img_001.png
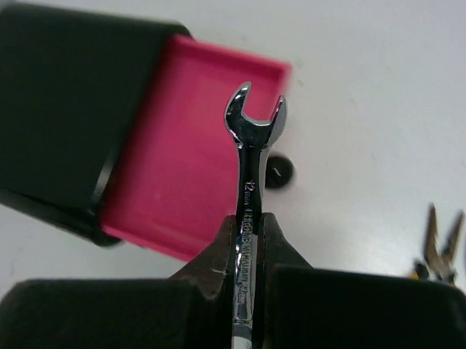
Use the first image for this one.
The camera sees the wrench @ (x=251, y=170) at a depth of 12.9 centimetres.
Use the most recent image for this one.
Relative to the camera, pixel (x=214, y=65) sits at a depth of 28.4 centimetres.
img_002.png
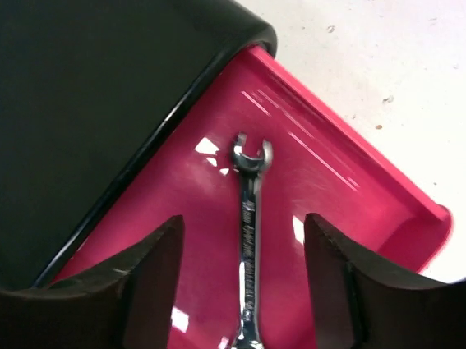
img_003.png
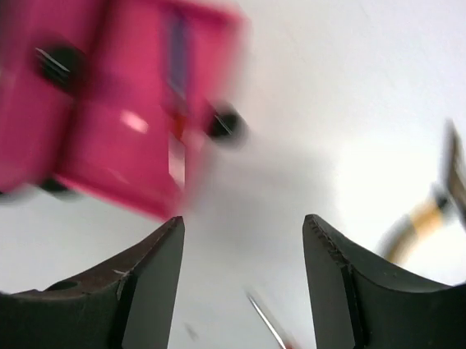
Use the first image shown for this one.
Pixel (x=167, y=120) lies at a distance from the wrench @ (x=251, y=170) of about 17.2 centimetres.
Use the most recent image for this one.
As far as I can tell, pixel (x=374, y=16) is 29.7 centimetres from the camera.
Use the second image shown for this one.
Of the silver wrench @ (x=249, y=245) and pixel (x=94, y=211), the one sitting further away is the silver wrench @ (x=249, y=245).
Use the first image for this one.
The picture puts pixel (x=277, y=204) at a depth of 37.8 centimetres.
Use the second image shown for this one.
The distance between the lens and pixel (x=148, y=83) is 16.0 centimetres.
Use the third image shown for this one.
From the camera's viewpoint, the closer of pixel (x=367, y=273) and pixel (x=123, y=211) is pixel (x=367, y=273).
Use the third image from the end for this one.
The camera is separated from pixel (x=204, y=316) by 4.6 centimetres.
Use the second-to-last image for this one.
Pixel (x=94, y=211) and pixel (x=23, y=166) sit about 4.7 centimetres from each other.
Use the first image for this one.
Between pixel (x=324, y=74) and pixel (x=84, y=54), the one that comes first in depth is pixel (x=84, y=54).
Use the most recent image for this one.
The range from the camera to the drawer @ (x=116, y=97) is 27.8 centimetres.
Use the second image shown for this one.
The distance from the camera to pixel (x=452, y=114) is 28.2 centimetres.
